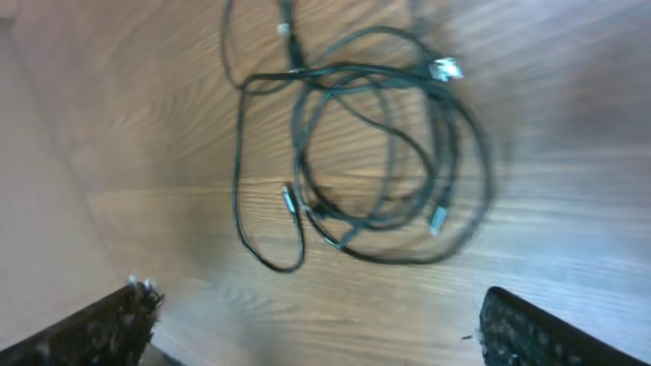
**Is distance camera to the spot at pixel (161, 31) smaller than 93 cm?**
yes

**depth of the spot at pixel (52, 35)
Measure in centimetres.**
Somewhere near 57.1 cm.

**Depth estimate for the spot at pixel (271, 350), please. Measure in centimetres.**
Estimated at 47.9 cm.

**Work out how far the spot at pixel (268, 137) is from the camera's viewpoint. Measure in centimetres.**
Roughly 33.0 cm.

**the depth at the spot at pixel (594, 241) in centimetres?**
Roughly 19.3 cm from the viewpoint.

